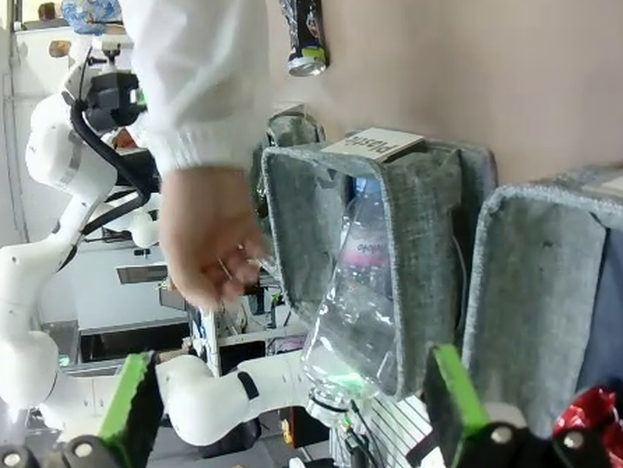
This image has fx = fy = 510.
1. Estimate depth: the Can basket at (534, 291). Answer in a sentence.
The Can basket at (534, 291) has a depth from the camera of 13.0 inches.
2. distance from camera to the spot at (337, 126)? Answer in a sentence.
The depth of the spot at (337, 126) is 27.0 inches.
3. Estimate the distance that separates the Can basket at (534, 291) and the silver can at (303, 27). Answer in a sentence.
The silver can at (303, 27) lies at a distance from the Can basket at (534, 291) of about 19.4 inches.
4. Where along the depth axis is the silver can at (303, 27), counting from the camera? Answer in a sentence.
From the look of it, the silver can at (303, 27) is 26.0 inches from the camera.
